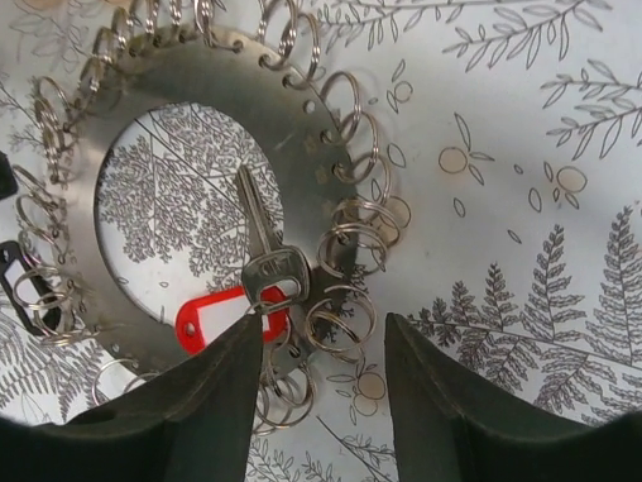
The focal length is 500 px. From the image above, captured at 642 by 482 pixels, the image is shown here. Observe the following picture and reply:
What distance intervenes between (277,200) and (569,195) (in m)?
0.09

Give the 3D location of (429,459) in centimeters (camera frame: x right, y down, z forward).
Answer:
(1.8, 3.6, 8.0)

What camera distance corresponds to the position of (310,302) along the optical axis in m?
0.17

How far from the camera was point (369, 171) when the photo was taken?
0.16 metres

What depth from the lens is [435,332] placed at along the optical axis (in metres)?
0.16

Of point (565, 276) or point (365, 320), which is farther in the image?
point (365, 320)

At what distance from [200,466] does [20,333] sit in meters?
0.20

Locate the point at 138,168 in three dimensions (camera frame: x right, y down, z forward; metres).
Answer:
(-0.072, -0.028, 0.198)

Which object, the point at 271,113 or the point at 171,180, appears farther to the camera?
the point at 171,180

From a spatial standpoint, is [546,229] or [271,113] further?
[271,113]

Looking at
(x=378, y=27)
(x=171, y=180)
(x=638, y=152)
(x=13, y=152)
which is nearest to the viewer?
(x=638, y=152)

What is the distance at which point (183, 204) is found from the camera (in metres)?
0.19

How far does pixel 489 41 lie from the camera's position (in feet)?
0.48

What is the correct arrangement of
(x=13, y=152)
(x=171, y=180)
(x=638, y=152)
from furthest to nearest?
(x=13, y=152) > (x=171, y=180) > (x=638, y=152)

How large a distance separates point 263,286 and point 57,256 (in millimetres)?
104

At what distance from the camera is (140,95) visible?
7.61 inches

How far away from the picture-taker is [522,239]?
147 mm

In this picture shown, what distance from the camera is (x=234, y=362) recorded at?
10.3 centimetres

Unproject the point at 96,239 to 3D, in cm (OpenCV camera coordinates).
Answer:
(-9.3, 0.0, 20.7)

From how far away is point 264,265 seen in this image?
0.579 ft

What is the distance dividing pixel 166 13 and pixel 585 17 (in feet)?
0.46

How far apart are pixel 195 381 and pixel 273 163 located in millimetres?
98

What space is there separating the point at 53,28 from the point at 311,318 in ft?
0.53
